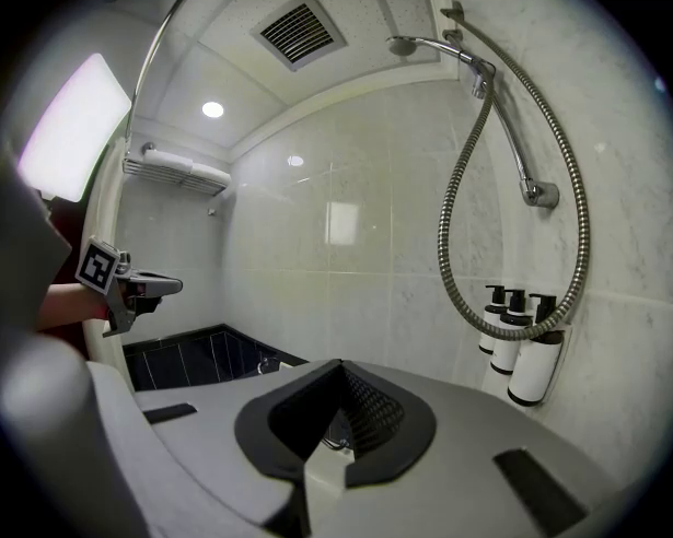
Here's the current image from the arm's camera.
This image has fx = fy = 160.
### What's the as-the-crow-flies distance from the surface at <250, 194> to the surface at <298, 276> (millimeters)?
617 mm

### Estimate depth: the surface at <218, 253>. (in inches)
40.9 in

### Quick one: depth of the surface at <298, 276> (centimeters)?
68.6 cm

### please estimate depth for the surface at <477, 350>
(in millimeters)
367 mm

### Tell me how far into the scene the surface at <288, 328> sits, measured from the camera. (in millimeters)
722 mm

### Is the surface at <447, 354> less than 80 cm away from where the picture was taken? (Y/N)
Y

